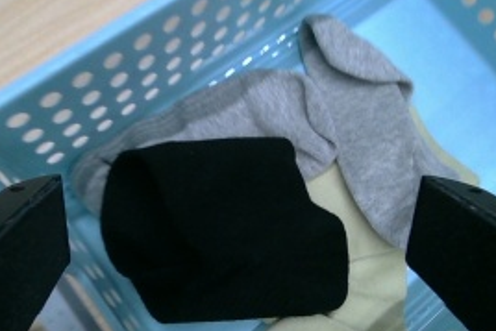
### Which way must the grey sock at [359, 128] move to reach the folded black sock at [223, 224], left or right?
left

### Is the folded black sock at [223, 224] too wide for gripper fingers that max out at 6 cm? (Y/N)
Y

